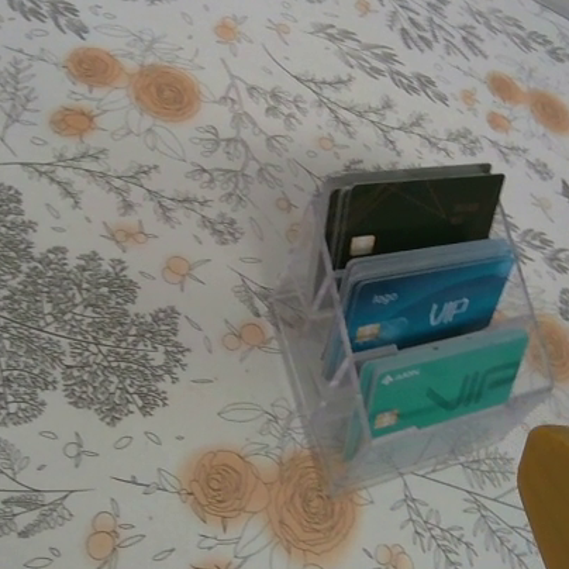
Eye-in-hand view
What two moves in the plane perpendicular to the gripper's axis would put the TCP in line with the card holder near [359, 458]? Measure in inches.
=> 1.8 to the right, then 3.8 down
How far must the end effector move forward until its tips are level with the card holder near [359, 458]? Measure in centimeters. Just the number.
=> 9.5
